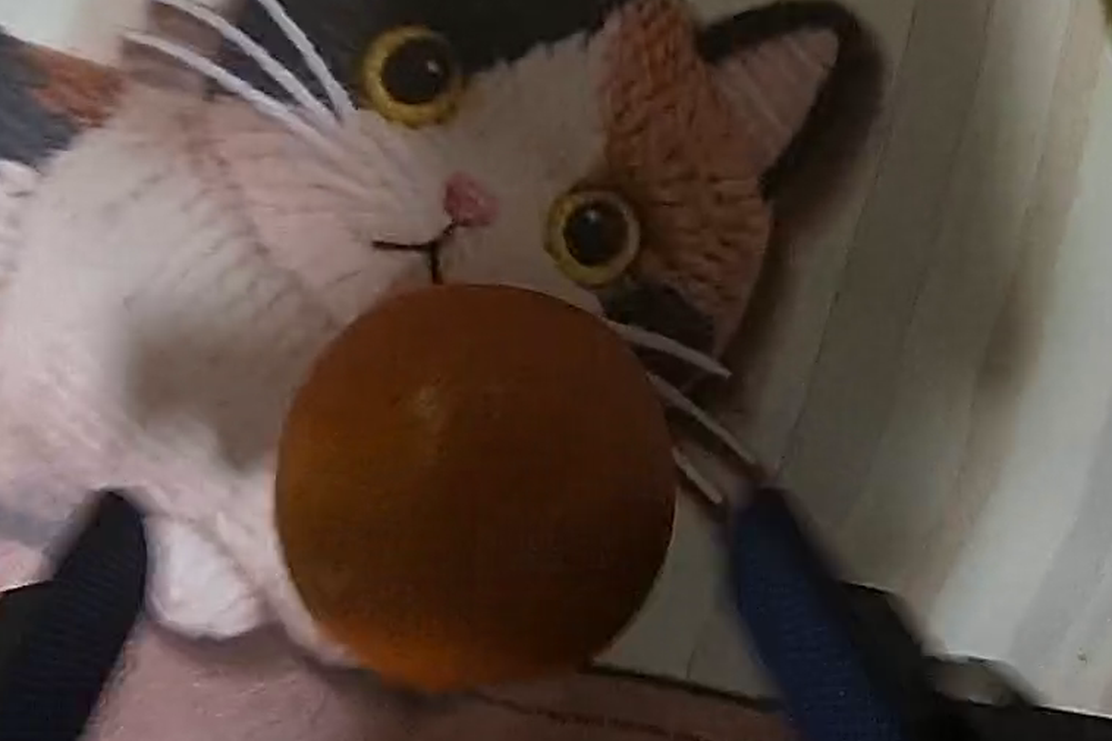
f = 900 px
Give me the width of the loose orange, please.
48 mm
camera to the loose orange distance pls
95 mm
